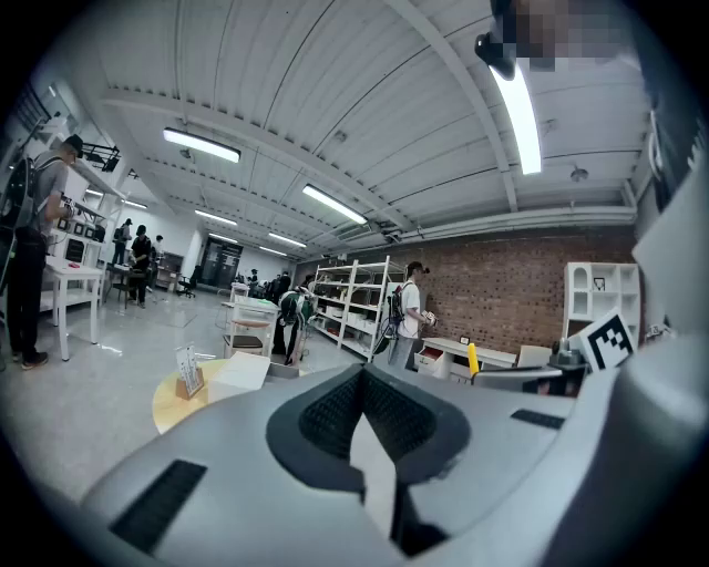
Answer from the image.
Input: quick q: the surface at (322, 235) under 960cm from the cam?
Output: Yes
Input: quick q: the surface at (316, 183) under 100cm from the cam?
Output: No
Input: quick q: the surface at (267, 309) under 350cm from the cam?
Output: Yes
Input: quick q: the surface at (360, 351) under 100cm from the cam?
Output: No
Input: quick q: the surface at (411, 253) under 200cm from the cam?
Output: No
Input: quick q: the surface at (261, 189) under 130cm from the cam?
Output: No
